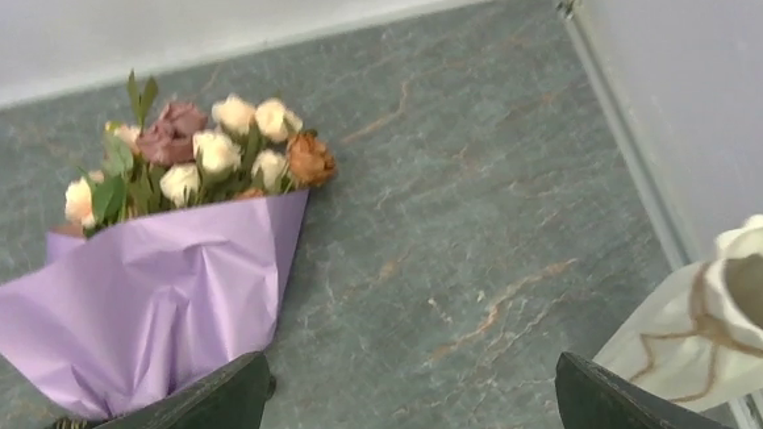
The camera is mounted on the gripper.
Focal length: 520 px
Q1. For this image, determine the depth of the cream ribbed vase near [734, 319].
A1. 23.3 cm

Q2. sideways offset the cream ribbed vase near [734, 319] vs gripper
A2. 14.8 cm right

